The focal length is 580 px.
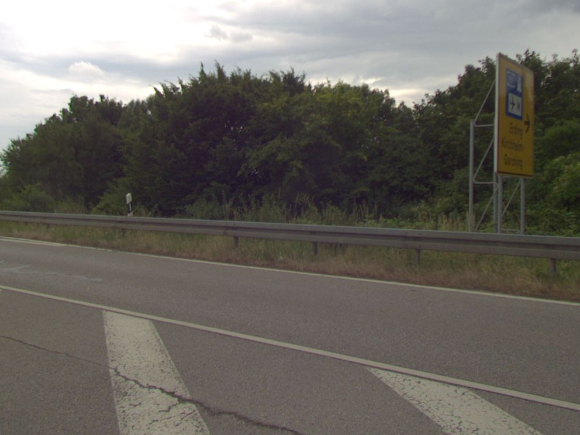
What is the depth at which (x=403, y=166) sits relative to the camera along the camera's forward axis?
2062cm

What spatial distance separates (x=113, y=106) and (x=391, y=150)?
3126cm

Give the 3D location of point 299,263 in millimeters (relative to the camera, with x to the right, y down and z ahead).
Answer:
(138, 795, 10511)

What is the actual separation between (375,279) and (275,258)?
2278 millimetres

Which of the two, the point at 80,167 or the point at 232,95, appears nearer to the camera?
the point at 232,95

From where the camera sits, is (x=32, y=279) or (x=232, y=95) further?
(x=232, y=95)

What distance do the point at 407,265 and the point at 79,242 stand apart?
8995 mm

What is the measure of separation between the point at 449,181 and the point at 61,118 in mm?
36175

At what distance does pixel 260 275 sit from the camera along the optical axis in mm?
9765

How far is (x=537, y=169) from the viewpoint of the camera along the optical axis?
37.9ft

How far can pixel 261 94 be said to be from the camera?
23223 millimetres

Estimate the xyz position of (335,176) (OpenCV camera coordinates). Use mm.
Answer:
(1573, -1422, 21040)

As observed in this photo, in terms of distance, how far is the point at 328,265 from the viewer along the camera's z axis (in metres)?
10.1

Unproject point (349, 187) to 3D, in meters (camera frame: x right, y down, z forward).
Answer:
(2.08, -1.04, 21.15)

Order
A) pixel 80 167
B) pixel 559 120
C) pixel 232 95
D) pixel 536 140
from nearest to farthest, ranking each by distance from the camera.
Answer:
1. pixel 536 140
2. pixel 559 120
3. pixel 232 95
4. pixel 80 167

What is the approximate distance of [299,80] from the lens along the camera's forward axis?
27657 millimetres

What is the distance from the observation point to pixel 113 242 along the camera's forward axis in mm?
14215

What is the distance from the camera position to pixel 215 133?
23315mm

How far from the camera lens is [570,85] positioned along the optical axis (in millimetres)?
21986

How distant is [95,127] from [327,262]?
26.1 m

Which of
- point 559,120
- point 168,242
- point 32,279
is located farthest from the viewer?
point 559,120

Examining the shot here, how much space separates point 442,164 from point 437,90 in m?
3.70
